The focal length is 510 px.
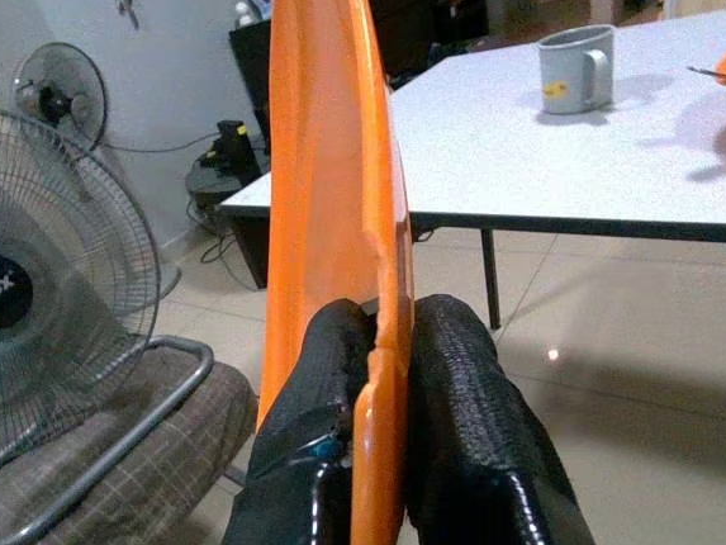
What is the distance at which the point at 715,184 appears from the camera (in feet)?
1.251

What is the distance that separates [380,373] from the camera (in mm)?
61

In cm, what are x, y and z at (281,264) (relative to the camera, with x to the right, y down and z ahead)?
(-3.3, -0.3, 20.7)

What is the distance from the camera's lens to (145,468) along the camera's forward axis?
70.3 centimetres

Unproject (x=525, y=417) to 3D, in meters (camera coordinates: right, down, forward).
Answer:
(0.020, 0.018, 0.065)

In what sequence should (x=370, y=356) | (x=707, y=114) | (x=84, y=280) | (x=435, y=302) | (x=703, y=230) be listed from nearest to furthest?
(x=370, y=356) → (x=435, y=302) → (x=703, y=230) → (x=707, y=114) → (x=84, y=280)

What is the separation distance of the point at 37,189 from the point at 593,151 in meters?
0.643

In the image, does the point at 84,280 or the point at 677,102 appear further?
the point at 84,280

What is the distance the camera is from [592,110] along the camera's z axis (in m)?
0.568

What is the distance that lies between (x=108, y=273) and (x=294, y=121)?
2.046 ft

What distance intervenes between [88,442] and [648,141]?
2.669ft

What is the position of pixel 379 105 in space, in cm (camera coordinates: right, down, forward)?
(0.2, -2.4, 7.6)

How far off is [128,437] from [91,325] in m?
0.170

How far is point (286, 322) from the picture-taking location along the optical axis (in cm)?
20.9

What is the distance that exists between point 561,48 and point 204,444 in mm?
694

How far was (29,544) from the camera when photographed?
2.082 feet

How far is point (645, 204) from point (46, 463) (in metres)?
0.834

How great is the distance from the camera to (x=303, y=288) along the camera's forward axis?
0.647 ft

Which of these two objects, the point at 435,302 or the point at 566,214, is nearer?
the point at 435,302

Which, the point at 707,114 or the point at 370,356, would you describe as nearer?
the point at 370,356

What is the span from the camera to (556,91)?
1.862ft

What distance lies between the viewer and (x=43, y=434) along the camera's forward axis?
0.730 m

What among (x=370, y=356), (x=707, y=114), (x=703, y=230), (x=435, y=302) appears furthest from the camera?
(x=707, y=114)
